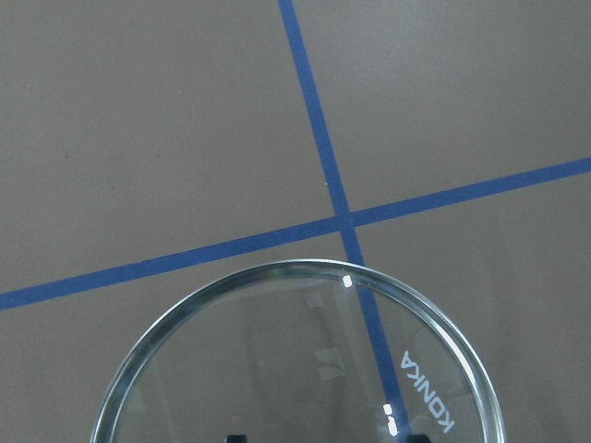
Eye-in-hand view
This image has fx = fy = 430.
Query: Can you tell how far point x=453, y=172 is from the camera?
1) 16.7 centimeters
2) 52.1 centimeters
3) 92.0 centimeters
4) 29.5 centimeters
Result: 4) 29.5 centimeters
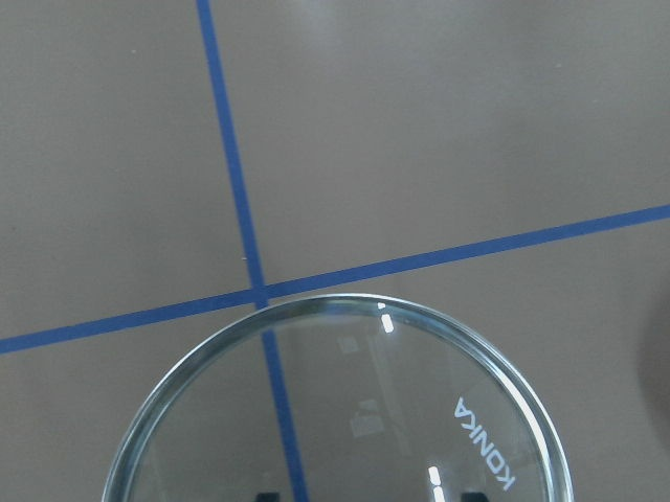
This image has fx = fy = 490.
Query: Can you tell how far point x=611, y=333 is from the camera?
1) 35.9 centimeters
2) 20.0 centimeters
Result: 1) 35.9 centimeters
